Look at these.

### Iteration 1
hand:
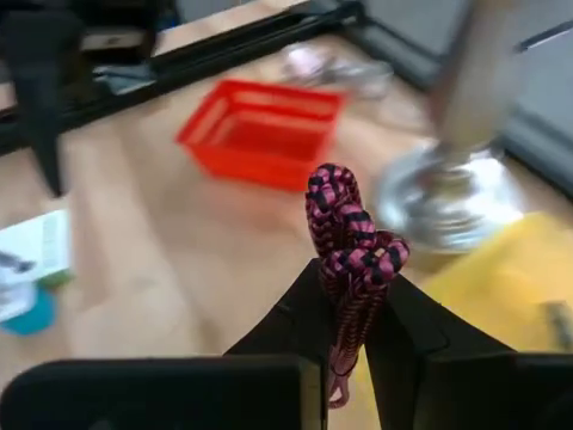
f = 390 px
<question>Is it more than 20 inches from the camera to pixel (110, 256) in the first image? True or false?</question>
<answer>False.</answer>
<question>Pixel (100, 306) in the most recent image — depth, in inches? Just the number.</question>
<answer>14</answer>

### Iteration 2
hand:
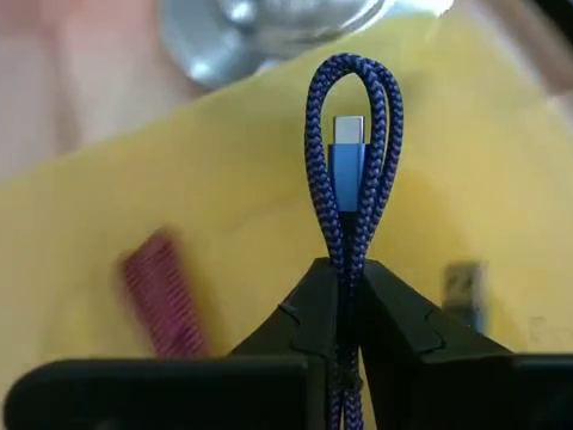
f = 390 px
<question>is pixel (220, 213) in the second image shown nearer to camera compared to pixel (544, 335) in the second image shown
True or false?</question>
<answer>False.</answer>
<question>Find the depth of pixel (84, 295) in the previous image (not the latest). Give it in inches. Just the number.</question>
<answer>14</answer>

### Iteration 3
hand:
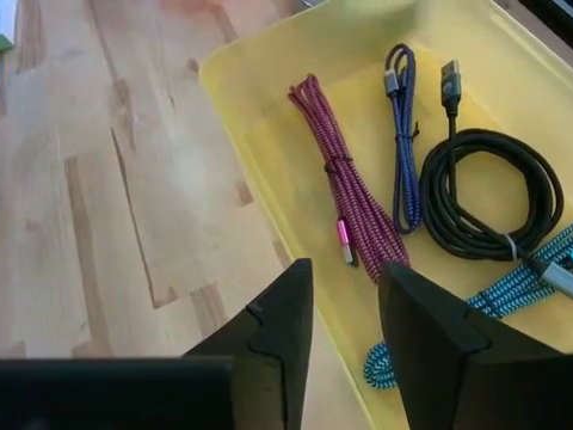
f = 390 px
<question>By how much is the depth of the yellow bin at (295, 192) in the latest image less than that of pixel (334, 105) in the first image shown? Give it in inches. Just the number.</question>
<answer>6</answer>

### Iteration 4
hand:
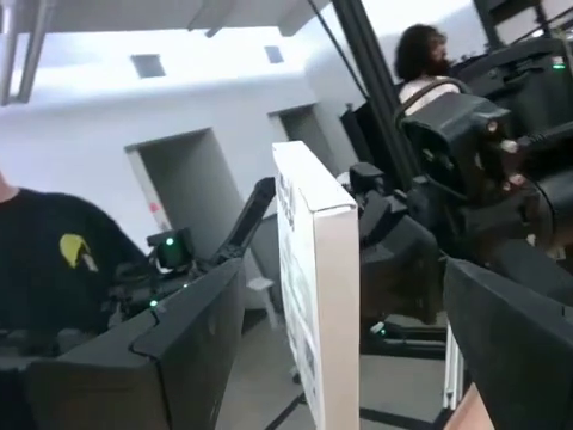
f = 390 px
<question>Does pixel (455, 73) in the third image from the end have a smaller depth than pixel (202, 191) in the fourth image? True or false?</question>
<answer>True.</answer>
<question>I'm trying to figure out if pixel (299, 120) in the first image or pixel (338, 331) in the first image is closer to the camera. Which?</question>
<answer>pixel (338, 331) in the first image</answer>

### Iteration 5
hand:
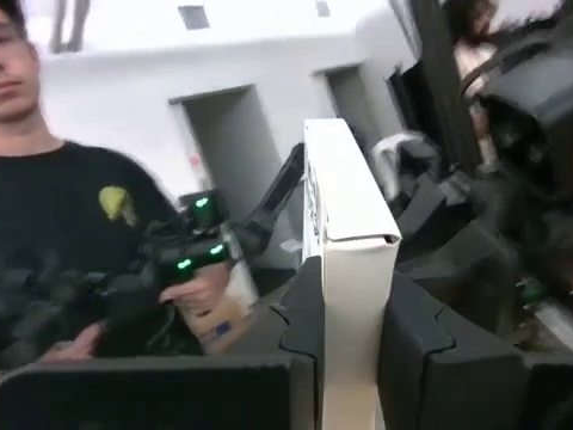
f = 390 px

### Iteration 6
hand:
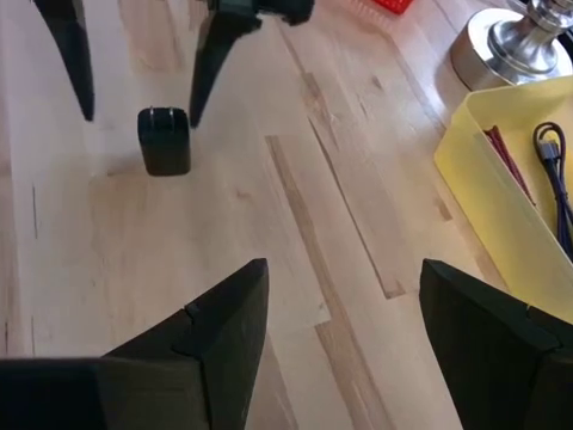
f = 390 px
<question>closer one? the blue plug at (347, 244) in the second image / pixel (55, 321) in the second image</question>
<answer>blue plug at (347, 244) in the second image</answer>
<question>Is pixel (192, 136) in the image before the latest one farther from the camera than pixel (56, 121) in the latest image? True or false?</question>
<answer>True.</answer>
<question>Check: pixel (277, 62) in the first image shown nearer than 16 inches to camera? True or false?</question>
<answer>False.</answer>
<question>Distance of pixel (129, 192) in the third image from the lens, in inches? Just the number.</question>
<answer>12</answer>
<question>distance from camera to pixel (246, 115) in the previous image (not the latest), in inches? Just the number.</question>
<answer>158</answer>
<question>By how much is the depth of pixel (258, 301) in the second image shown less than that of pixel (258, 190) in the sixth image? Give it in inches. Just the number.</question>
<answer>6</answer>
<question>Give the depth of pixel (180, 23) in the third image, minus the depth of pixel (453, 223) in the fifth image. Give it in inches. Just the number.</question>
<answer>8</answer>
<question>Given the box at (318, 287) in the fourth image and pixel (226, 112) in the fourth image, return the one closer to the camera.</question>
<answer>box at (318, 287) in the fourth image</answer>
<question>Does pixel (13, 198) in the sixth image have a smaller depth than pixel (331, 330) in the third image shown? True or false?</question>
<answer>False.</answer>
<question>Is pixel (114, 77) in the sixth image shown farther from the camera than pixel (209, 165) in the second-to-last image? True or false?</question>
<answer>False.</answer>
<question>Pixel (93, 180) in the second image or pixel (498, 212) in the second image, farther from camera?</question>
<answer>pixel (93, 180) in the second image</answer>
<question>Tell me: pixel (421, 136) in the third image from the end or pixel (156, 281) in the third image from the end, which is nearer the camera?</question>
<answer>pixel (421, 136) in the third image from the end</answer>
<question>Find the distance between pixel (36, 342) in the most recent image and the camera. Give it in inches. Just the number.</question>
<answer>9</answer>
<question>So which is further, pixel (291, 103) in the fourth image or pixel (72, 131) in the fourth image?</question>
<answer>pixel (291, 103) in the fourth image</answer>
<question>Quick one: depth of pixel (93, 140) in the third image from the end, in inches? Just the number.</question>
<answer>136</answer>
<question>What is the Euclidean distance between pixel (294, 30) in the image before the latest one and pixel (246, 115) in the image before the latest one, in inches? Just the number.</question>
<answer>43</answer>
